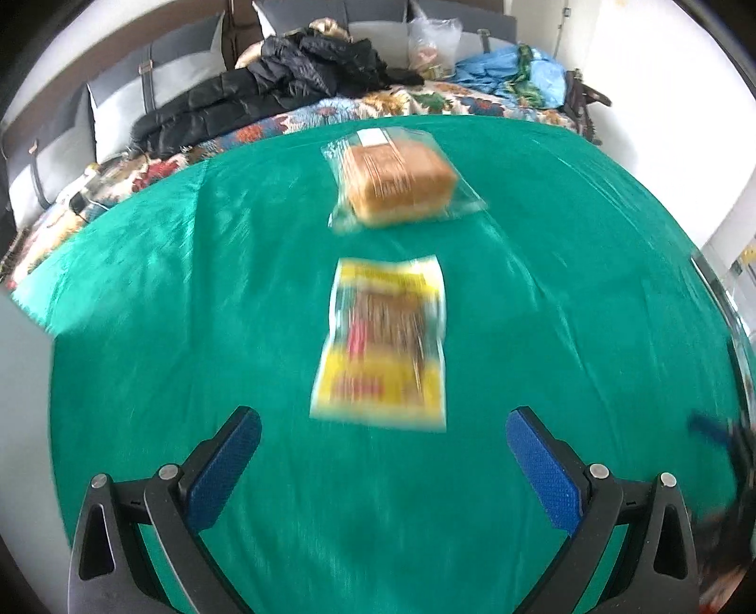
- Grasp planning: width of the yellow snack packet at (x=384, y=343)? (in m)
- 0.068 m
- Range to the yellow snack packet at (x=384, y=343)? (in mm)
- 158 mm
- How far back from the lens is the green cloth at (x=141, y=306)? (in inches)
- 6.8 in
